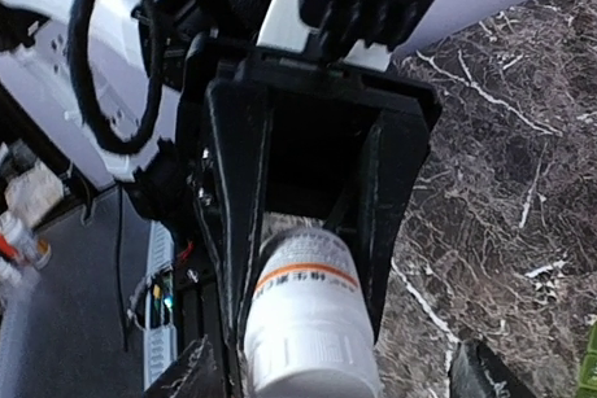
What distance lies between the white bottle near <313, 393> and the tips of the gripper?
0.013 meters
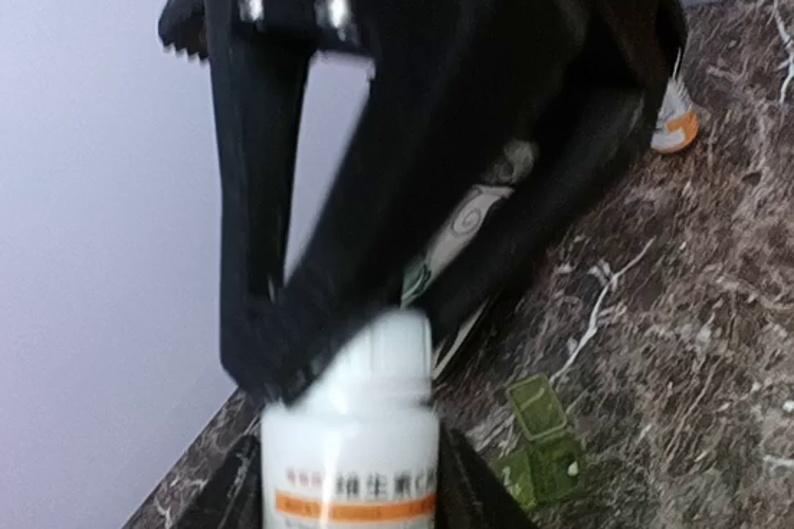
What distance lies between the white bottle near <348, 454> and the tips of the gripper?
1) 0.027 meters
2) 0.046 meters
1
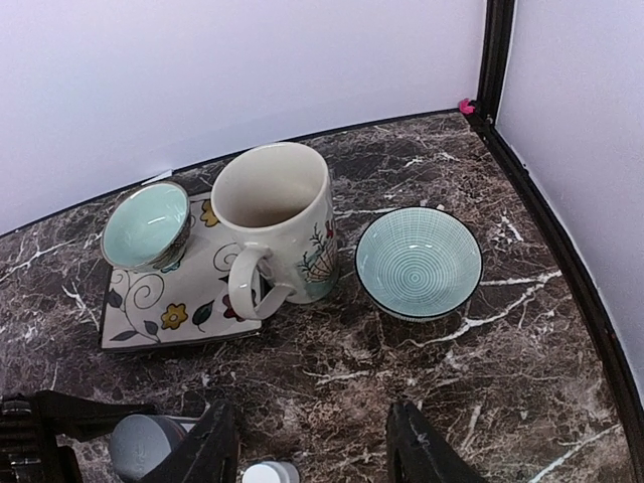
What distance lies between the cream mug near <272, 195> and the tips of the gripper?
1) 0.379 meters
2) 0.235 meters
2
